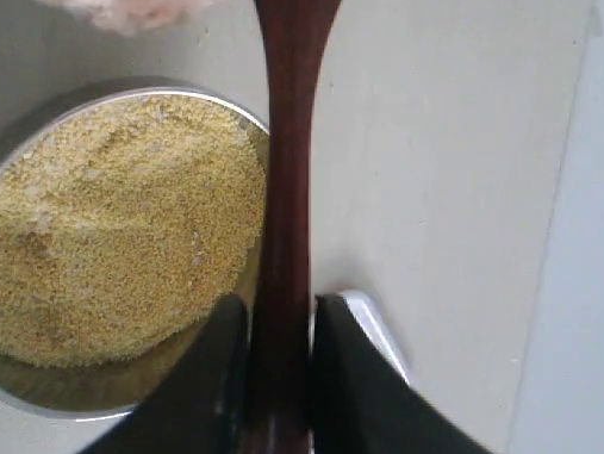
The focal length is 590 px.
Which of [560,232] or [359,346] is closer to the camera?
[359,346]

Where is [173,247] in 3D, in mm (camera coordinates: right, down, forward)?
(-57, 9, 258)

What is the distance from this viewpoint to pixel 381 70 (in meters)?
0.340

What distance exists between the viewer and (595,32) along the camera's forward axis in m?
0.449

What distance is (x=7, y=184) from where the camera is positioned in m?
0.194

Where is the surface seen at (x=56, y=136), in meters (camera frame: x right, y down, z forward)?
(-0.084, -0.031, 0.197)

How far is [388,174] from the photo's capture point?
1.257ft

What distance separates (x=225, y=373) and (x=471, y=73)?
0.349m

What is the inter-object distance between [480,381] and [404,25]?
387 mm

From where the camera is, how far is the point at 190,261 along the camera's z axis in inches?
10.47

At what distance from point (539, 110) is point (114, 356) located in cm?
36.1

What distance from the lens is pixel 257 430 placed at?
0.100 meters

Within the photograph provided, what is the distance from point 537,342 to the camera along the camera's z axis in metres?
0.622

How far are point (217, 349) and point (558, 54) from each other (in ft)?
1.406

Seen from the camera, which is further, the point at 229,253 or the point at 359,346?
the point at 229,253

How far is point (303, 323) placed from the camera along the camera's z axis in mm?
105

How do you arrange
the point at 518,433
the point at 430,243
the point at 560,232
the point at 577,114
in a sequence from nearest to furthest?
the point at 430,243
the point at 577,114
the point at 560,232
the point at 518,433
